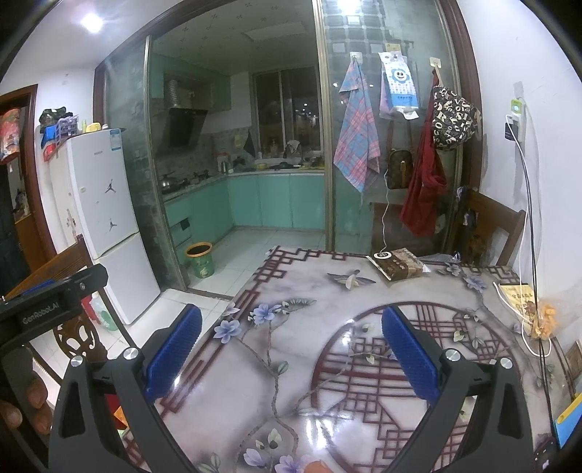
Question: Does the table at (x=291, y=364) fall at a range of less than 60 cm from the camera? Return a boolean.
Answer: true

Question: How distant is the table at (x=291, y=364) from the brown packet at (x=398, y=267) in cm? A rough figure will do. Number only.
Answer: 37

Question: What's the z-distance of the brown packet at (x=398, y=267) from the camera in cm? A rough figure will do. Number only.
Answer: 55

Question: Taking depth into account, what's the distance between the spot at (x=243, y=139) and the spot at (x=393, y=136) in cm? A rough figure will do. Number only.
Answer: 262

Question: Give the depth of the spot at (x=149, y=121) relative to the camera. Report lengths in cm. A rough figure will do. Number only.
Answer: 118

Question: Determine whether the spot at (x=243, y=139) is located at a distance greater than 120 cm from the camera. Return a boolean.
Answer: true

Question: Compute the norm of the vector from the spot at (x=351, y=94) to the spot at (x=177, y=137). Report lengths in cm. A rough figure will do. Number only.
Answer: 218

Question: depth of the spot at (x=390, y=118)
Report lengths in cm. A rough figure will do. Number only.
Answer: 83

